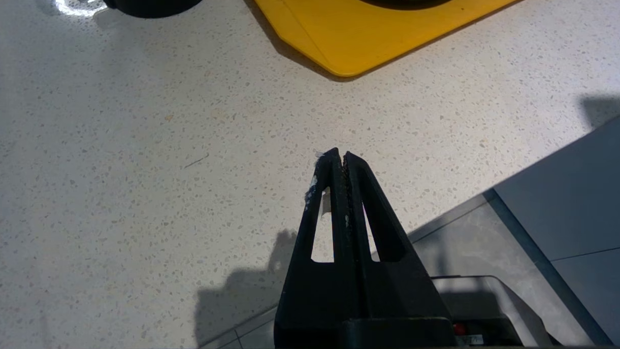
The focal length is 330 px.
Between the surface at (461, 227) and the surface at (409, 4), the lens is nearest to the surface at (409, 4).
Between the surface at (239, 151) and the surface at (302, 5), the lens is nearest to the surface at (239, 151).
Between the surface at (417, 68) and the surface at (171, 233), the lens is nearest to the surface at (171, 233).
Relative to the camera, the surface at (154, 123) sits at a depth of 33.1 cm.
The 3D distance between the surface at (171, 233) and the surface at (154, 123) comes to 11.7 cm.
